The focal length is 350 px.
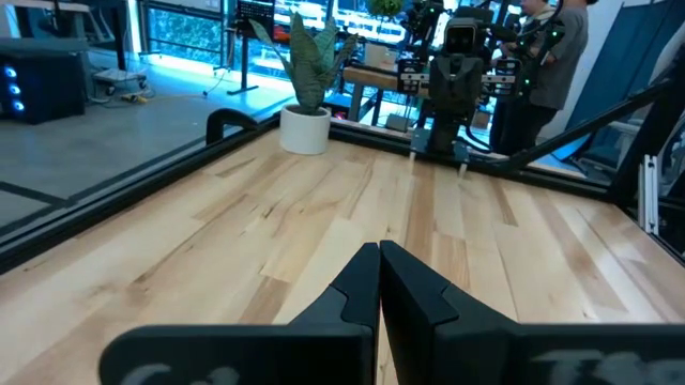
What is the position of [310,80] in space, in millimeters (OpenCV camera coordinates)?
(-59, -199, 597)

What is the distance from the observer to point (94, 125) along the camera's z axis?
2.90m

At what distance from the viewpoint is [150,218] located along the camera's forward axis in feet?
1.28

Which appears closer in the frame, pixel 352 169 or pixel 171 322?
pixel 171 322

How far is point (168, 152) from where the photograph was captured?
8.645 ft

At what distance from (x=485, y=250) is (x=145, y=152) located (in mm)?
2729

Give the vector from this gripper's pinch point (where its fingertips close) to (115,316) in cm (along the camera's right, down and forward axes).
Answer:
(-18.7, 7.3, 15.4)

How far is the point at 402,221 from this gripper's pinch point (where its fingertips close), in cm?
38.6

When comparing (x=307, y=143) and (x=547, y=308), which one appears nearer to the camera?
(x=547, y=308)

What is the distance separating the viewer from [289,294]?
320 millimetres

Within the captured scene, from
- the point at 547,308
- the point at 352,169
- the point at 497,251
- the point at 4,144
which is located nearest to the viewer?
the point at 547,308

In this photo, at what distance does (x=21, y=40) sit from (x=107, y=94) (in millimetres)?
757

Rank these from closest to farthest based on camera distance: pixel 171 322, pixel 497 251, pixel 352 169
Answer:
1. pixel 171 322
2. pixel 497 251
3. pixel 352 169

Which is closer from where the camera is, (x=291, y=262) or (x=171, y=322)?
(x=171, y=322)

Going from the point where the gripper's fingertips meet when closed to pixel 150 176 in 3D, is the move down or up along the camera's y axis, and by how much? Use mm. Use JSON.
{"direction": "up", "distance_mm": 44}

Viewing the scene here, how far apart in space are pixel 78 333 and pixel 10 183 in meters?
2.35

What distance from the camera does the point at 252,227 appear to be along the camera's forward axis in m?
0.41

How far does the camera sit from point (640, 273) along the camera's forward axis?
1.513 feet

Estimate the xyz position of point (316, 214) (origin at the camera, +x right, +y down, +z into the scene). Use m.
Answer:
(-0.039, 0.025, 0.467)

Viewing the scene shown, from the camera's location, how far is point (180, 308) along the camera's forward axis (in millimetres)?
281

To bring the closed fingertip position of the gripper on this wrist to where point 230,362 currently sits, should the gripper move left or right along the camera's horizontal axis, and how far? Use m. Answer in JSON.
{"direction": "left", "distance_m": 0.022}

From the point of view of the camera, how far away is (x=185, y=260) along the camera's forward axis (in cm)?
33.9

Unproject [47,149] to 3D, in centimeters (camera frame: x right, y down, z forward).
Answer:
(-204.7, -32.3, 235.4)

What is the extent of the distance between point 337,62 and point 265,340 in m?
0.61

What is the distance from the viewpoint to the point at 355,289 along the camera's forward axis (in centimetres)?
7.2

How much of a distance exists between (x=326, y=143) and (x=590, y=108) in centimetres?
403.1

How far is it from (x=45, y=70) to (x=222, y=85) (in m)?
1.80
